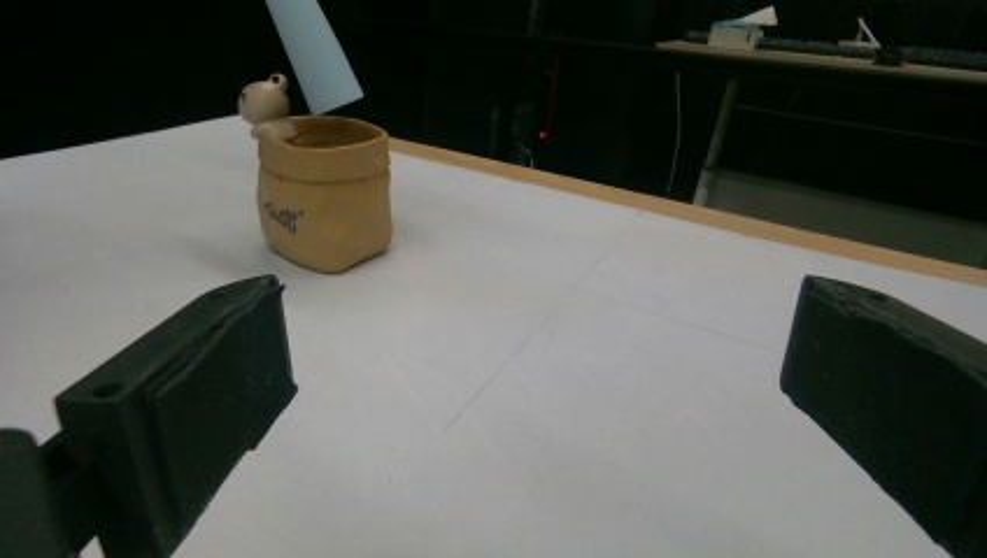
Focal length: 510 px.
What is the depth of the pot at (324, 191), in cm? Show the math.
Physical span ≈ 7.6 cm
Opposite edges: (259, 195), (389, 195)
Span in the image = 389 - 259 = 130 px
Distance = focal length · physical span / span in the image = 510 · 7.6 / 130 = 29.8 cm
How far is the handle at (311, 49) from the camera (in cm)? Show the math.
Physical span ≈ 2.7 cm
Opposite edges: (290, 59), (337, 39)
Span in the image = √((337 - 290)² + (59 - 39)²) = 51 px
Distance = focal length · physical span / span in the image = 510 · 2.7 / 51 = 27.0 cm
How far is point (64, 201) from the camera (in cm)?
38.0
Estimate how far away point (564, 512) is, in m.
0.171
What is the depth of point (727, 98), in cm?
144.7
